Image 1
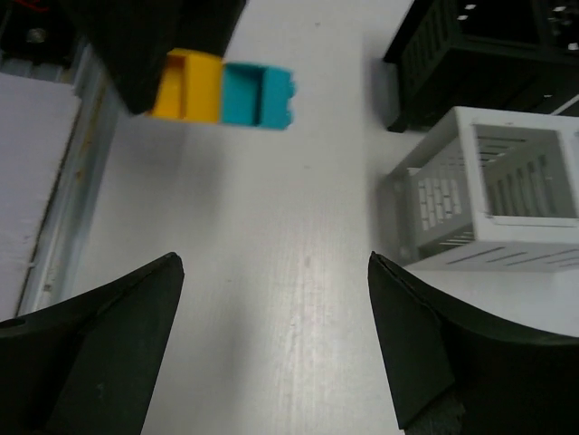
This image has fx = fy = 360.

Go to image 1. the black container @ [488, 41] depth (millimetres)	296
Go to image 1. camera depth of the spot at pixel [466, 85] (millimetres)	329
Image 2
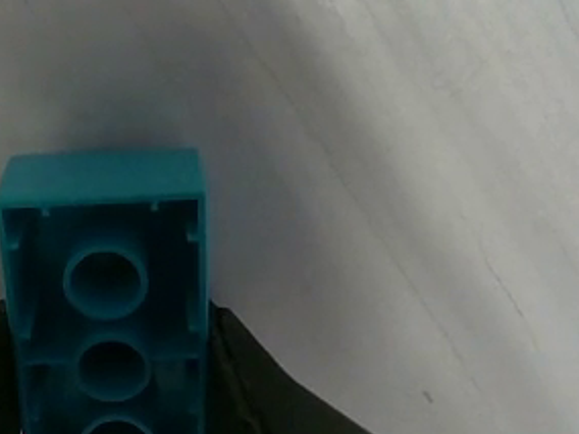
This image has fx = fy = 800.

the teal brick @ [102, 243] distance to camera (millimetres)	118
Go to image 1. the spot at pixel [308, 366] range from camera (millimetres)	323
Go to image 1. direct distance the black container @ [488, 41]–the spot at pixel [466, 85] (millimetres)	41
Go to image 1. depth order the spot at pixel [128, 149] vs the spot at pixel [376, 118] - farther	spot at pixel [376, 118]
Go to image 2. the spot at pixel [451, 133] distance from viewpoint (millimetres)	144
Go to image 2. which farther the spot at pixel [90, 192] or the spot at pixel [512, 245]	spot at pixel [512, 245]
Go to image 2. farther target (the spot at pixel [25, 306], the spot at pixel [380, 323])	spot at pixel [380, 323]
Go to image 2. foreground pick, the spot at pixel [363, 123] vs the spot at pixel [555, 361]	spot at pixel [363, 123]
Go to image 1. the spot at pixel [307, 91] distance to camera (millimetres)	412
